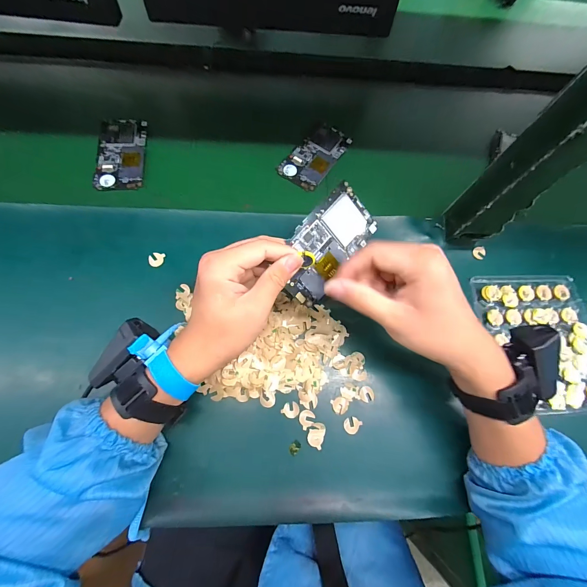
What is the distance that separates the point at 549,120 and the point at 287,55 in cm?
54.0

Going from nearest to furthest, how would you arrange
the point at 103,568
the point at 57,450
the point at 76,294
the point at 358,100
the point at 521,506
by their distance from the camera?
the point at 57,450, the point at 521,506, the point at 76,294, the point at 103,568, the point at 358,100

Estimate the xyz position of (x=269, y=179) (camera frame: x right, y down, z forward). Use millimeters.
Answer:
(-40, -189, 487)

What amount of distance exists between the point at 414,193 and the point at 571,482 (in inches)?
18.61

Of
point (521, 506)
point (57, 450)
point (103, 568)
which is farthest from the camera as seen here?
point (103, 568)

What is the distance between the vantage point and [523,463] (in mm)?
252

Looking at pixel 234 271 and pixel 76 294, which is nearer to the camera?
pixel 234 271

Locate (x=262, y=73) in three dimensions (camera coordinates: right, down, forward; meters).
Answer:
(-0.065, -0.465, 0.620)

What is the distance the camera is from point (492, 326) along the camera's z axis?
36.6 cm

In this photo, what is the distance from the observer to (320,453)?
0.321 m

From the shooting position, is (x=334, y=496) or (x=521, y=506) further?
(x=334, y=496)

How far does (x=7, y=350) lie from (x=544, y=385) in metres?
0.563

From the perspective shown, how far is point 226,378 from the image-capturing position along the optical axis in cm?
32.6

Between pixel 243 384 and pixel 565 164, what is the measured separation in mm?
375

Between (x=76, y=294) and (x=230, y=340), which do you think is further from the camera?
(x=76, y=294)

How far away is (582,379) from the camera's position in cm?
35.4

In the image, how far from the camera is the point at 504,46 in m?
0.637

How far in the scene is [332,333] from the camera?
1.176ft

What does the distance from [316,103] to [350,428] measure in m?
0.685

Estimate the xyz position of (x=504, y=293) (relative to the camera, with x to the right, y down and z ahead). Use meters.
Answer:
(0.271, 0.000, 0.377)

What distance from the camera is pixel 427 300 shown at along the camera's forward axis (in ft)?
0.769

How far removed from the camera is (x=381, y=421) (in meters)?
0.336

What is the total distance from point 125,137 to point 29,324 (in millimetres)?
291
